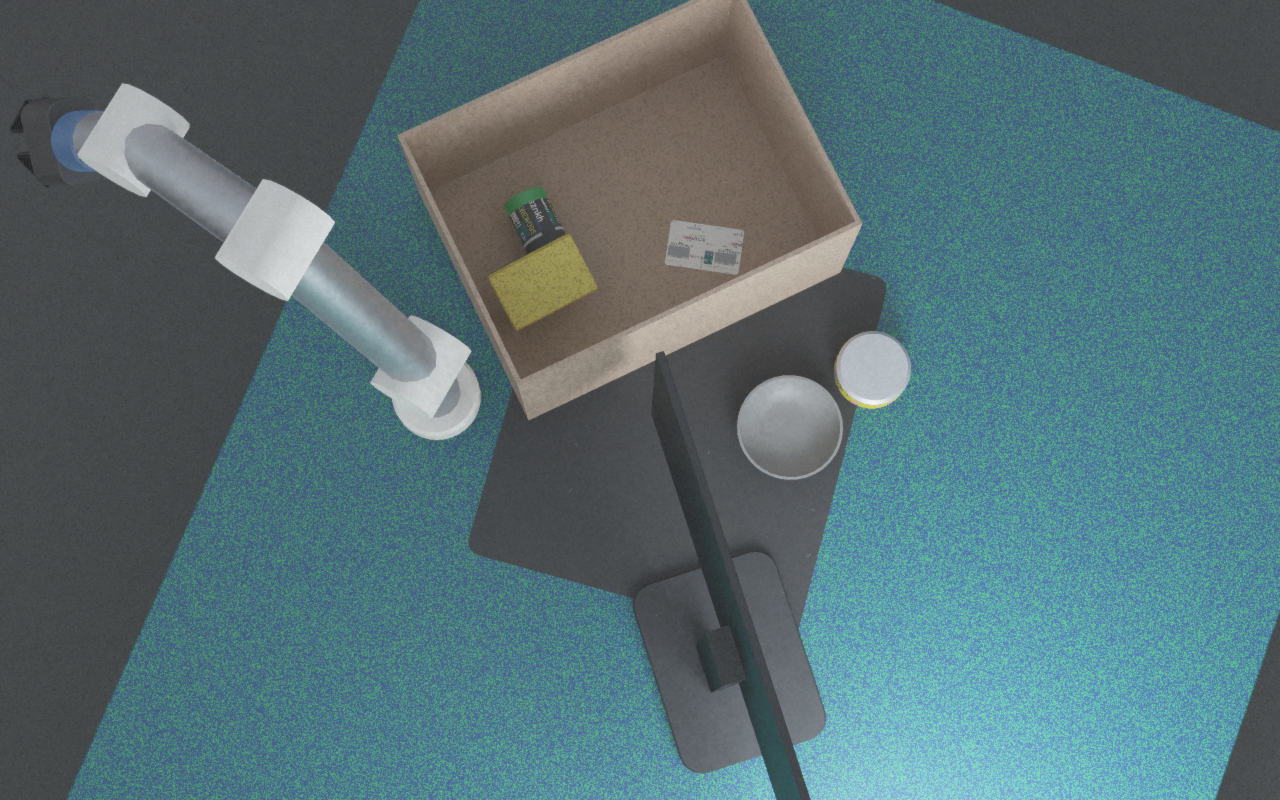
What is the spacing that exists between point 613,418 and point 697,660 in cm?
29.1

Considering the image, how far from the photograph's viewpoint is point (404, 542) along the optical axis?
2.233 m

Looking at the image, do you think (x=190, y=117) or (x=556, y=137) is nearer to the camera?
(x=556, y=137)

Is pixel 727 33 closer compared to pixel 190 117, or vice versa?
pixel 727 33

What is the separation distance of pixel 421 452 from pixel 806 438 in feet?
1.444

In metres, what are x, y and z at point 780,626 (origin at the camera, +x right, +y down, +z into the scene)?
(0.158, 0.254, 2.209)

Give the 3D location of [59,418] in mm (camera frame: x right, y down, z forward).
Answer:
(-866, 28, 2938)

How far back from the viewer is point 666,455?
6.917ft

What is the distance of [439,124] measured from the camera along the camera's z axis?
6.884ft

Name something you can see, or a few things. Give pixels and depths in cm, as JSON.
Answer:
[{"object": "sponge", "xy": [542, 282], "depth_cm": 219.5}, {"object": "monitor", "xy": [730, 649], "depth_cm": 193.6}]

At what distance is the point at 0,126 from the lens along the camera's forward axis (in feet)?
9.889

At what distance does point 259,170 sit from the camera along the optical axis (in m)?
3.005

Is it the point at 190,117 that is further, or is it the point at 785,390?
the point at 190,117

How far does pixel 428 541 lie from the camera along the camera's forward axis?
2233mm

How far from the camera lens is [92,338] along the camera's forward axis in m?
2.959

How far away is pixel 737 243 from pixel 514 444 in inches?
13.73

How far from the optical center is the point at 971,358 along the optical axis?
7.458 ft

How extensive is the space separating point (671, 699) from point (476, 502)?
313 millimetres
